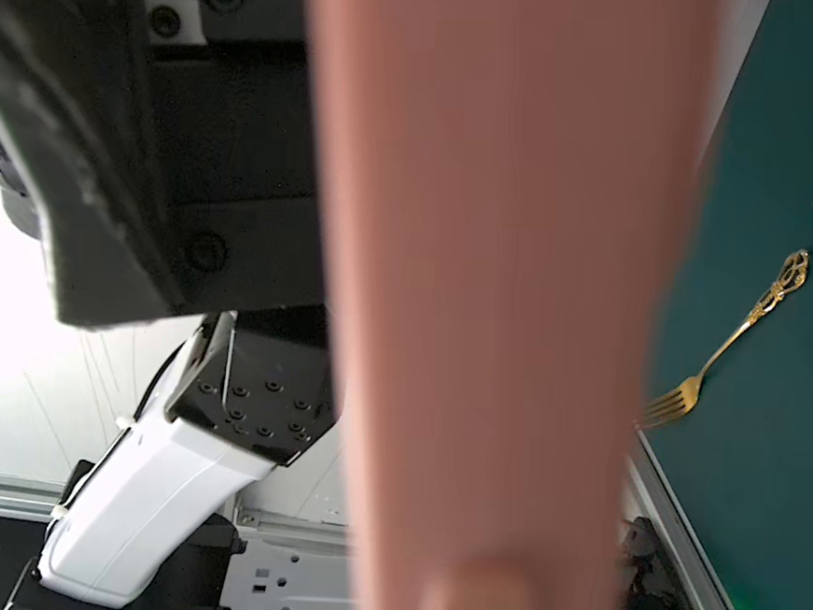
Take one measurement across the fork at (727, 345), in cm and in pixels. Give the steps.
Actual span ≈ 19.1 cm
Opposite edges: (649, 428), (807, 262)
Apparent span = √((807 - 649)² + (428 - 262)²) = 229 px
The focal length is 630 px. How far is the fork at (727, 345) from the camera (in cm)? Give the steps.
Depth = focal length × actual span / apparent span = 630 × 19.1 / 229 = 52.5 cm
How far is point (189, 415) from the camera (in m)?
0.27
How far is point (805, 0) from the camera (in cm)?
48.6
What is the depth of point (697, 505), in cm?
49.1
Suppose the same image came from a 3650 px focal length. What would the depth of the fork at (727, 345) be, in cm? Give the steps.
Depth = focal length × actual span / apparent span = 3650 × 19.1 / 229 = 304.4 cm
